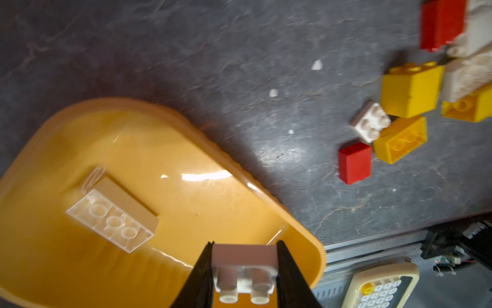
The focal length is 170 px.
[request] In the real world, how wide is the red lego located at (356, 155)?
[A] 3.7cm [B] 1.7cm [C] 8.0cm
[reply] A
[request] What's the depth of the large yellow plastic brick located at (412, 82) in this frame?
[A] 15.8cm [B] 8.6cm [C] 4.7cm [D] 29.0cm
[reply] A
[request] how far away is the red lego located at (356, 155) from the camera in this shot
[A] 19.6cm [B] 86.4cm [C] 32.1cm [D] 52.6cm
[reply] A
